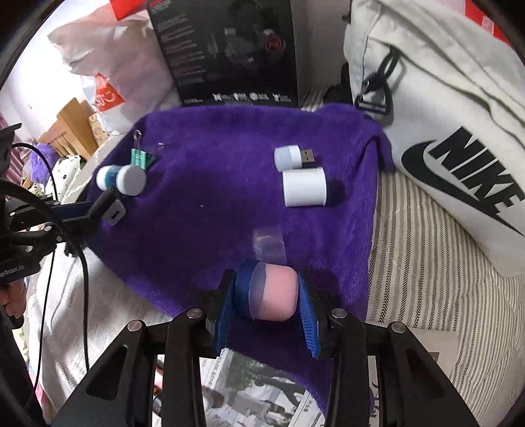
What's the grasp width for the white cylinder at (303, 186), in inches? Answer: 1.3 inches.
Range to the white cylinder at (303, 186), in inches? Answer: 5.6 inches.
